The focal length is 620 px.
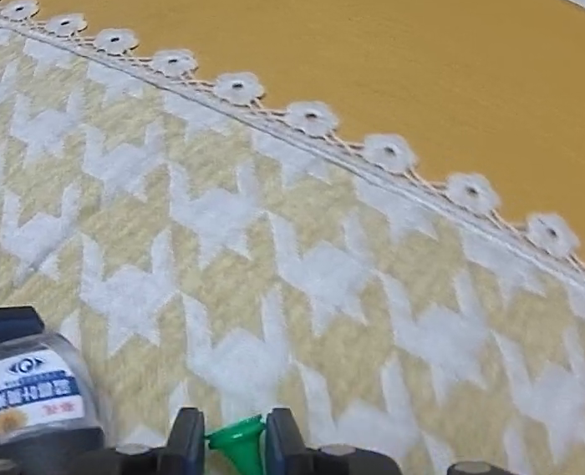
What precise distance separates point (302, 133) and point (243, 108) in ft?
0.092

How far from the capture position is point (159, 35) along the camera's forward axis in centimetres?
28.2

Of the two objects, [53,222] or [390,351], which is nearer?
[390,351]

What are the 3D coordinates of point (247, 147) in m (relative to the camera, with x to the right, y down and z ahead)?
(-0.017, -0.035, 0.243)

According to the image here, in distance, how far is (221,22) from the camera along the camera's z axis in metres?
0.287

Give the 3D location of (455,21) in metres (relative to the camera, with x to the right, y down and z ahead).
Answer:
(0.084, -0.109, 0.295)

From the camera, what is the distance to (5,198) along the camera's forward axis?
0.742ft

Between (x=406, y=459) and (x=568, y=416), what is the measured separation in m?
0.058

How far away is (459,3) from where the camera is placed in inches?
11.93

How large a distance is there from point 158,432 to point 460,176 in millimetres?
147

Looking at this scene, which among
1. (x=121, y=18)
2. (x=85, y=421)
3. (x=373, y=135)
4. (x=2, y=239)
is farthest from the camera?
(x=121, y=18)

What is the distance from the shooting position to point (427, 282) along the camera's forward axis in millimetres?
212

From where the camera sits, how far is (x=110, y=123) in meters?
0.249

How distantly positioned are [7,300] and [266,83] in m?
0.139

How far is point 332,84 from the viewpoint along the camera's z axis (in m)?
0.264

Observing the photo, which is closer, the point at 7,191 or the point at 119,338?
the point at 119,338

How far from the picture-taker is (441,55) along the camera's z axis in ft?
0.913

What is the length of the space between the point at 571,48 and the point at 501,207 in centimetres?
12.3

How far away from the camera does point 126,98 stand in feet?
0.846

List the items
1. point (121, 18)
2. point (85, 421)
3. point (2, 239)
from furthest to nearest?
point (121, 18)
point (2, 239)
point (85, 421)

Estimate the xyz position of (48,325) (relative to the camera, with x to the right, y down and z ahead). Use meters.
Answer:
(-0.082, 0.029, 0.197)

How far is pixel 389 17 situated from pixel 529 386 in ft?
0.622

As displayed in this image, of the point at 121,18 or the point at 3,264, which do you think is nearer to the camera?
the point at 3,264
